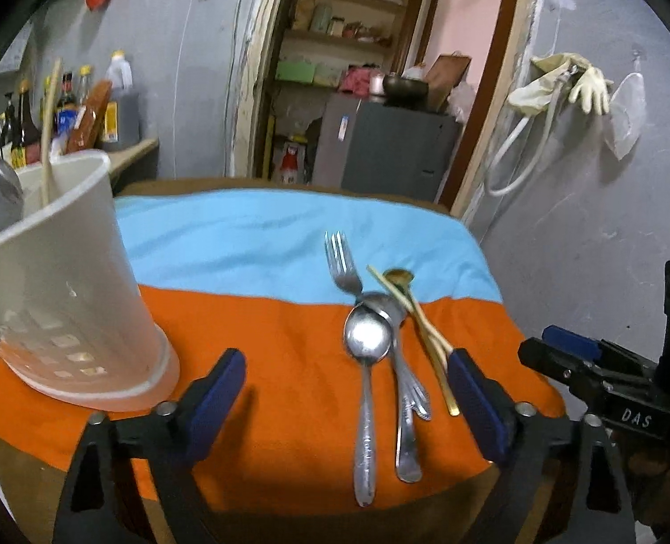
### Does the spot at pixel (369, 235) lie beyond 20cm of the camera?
yes

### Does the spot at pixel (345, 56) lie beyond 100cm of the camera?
yes

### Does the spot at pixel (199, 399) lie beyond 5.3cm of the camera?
yes

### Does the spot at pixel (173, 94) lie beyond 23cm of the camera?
yes

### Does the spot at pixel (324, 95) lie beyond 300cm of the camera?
no

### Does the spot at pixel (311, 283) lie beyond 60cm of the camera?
no

